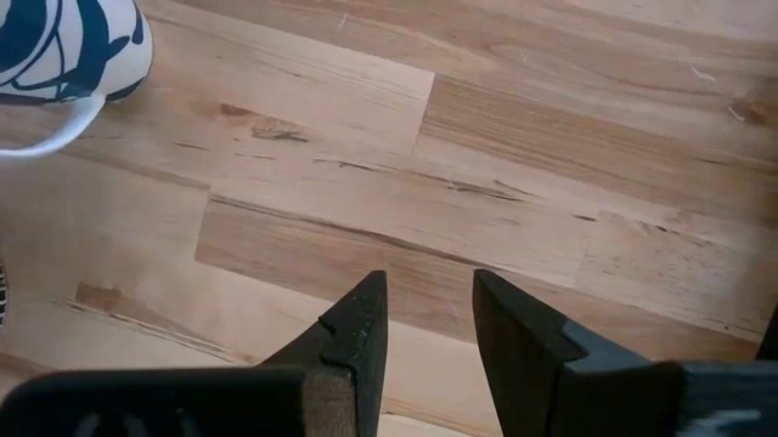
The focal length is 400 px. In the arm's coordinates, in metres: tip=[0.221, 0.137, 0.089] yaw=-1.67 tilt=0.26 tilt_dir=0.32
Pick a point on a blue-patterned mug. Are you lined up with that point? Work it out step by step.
Blue-patterned mug: pixel (77, 49)
Spot straight below the gripper: (436, 230)
Offset right in the image ≈ -0.147 m
Offset up in the image ≈ 0.080 m
Image right, in the arm's axes = (cos(yaw), sin(yaw)) = (cos(-1.67), sin(-1.67)) = (-0.099, -0.995)
Image up, in the arm's axes = (-sin(yaw), cos(yaw)) = (0.995, -0.099)
Move = offset right * image right + offset up * image up = -0.147 * (-0.099, -0.995) + 0.080 * (0.995, -0.099) = (0.094, 0.138) m
Target = tip + move = (0.221, 0.137) + (0.094, 0.138) = (0.315, 0.275) m
Distance to move = sqrt(0.094^2 + 0.138^2) = 0.167 m
Lined up (within 0.02 m)? 0.167 >= 0.02, so no
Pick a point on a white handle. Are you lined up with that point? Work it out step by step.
White handle: pixel (88, 107)
Spot straight below the gripper: (436, 230)
Offset right in the image ≈ -0.163 m
Offset up in the image ≈ 0.060 m
Image right, in the arm's axes = (cos(yaw), sin(yaw)) = (cos(-1.67), sin(-1.67)) = (-0.099, -0.995)
Image up, in the arm's axes = (-sin(yaw), cos(yaw)) = (0.995, -0.099)
Move = offset right * image right + offset up * image up = -0.163 * (-0.099, -0.995) + 0.060 * (0.995, -0.099) = (0.076, 0.156) m
Target = tip + move = (0.221, 0.137) + (0.076, 0.156) = (0.297, 0.293) m
Distance to move = sqrt(0.076^2 + 0.156^2) = 0.174 m
Lined up (within 0.02 m)? 0.174 >= 0.02, so no
